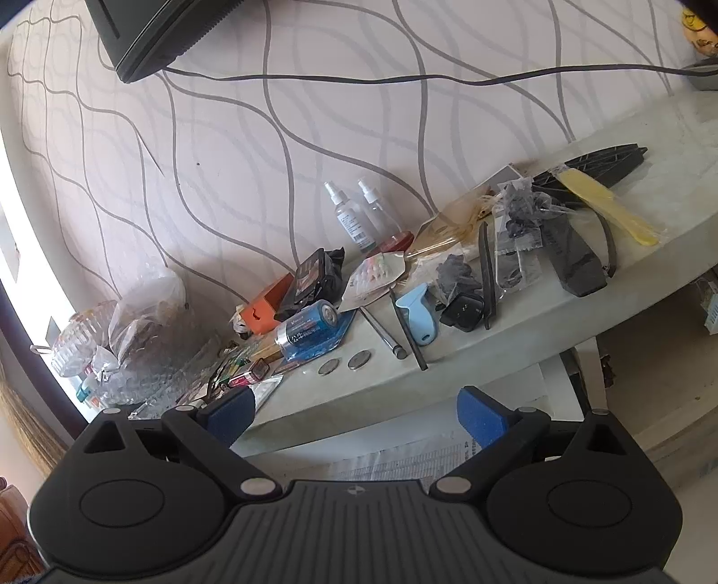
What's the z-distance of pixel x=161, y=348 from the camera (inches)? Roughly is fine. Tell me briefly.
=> The estimated depth of pixel x=161, y=348 from the camera is 20 inches.
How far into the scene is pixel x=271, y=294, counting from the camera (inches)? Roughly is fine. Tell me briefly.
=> Pixel x=271, y=294 sits 19 inches from the camera.
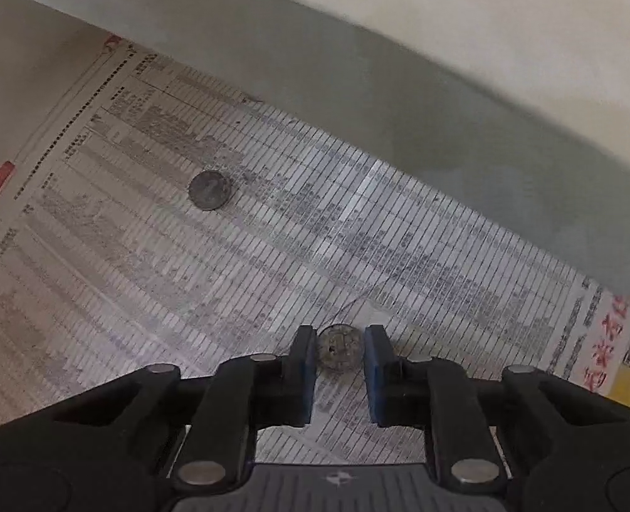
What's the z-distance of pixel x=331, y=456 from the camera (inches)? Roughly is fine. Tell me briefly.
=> The estimated depth of pixel x=331, y=456 from the camera is 6 inches.
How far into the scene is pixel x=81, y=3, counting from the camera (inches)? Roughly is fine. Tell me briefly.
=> Pixel x=81, y=3 sits 3 inches from the camera.
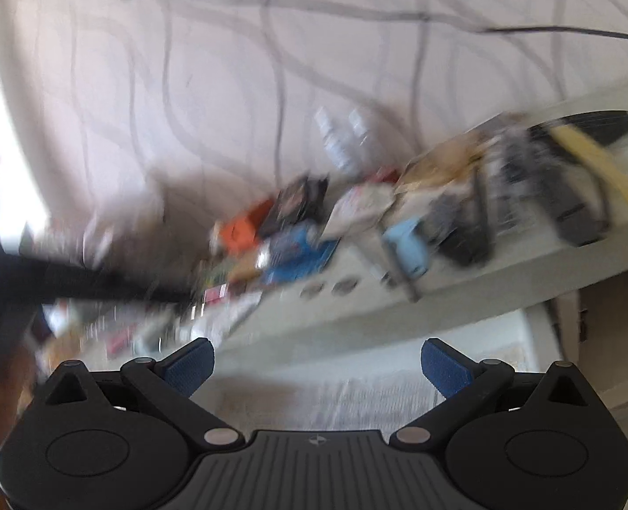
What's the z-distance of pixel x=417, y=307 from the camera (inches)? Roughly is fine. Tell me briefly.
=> The estimated depth of pixel x=417, y=307 from the camera is 7 inches.
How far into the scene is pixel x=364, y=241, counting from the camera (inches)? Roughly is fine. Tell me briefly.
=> Pixel x=364, y=241 sits 11 inches from the camera.
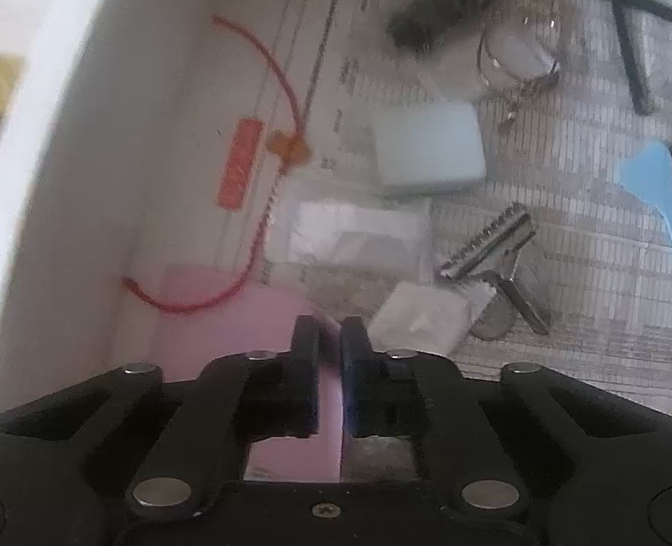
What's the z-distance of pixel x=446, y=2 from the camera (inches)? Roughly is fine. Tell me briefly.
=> The estimated depth of pixel x=446, y=2 from the camera is 8 inches.
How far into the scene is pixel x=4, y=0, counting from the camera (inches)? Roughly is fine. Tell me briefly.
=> Pixel x=4, y=0 sits 9 inches from the camera.
